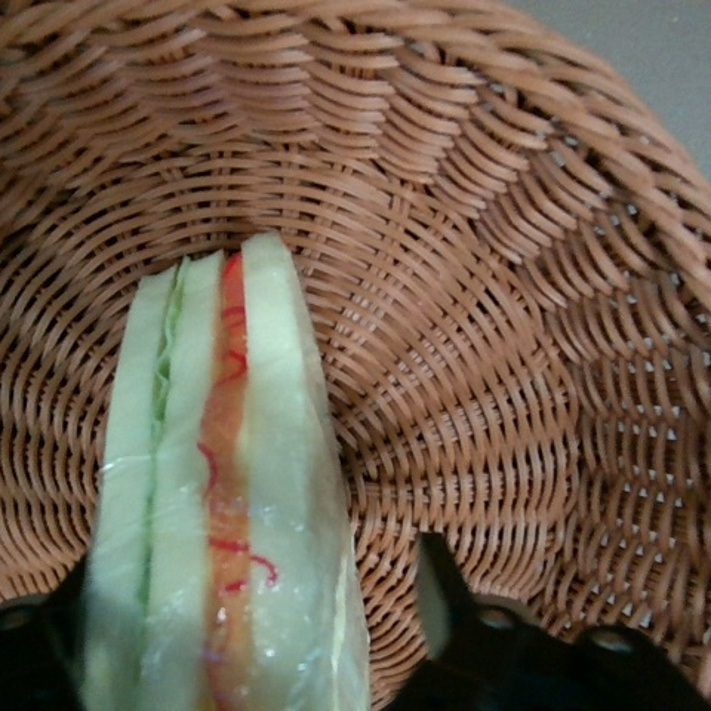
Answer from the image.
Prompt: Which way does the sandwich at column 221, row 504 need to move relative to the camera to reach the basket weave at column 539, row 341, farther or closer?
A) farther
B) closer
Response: A)

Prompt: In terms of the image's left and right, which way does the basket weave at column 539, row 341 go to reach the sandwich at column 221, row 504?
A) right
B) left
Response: B)

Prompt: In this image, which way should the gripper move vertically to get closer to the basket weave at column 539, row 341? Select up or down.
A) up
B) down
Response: A)

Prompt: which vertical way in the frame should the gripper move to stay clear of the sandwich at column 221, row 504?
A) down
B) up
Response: A)

